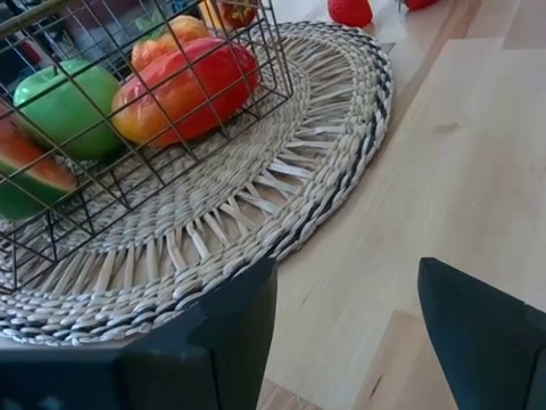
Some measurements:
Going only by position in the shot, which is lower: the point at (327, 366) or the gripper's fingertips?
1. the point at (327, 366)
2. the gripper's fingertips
1.
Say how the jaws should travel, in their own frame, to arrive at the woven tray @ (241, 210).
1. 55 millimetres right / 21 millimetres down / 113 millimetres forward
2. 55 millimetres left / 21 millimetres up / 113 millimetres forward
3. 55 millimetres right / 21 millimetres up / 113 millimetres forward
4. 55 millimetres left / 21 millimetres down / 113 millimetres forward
4.
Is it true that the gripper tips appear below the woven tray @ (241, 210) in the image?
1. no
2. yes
2.
